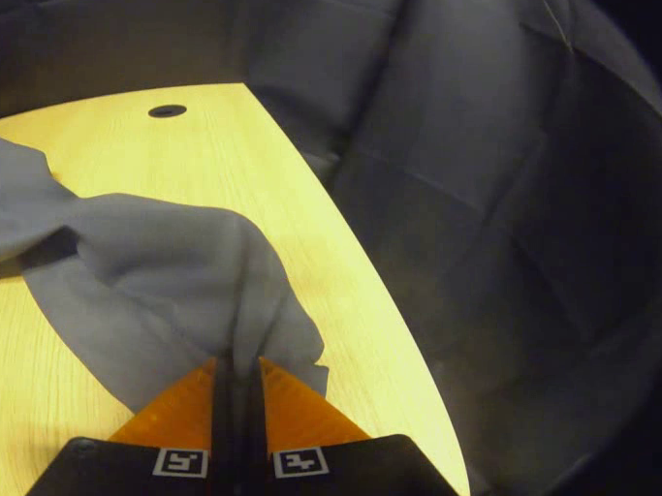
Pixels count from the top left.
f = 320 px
**Give me the range from the camera to the table at (194, 160). I need it in centimeters. A rough figure will do. Leave out the unit.**
27

**Which of point (225, 187) and point (111, 430) is at the greater distance from the camera?**
point (225, 187)

**depth from camera for point (238, 298)
I need it in centimeters. A rough figure will do. Leave out the unit.**
17

**Say which is nearer to the lens: point (179, 155) or point (385, 263).**
point (179, 155)

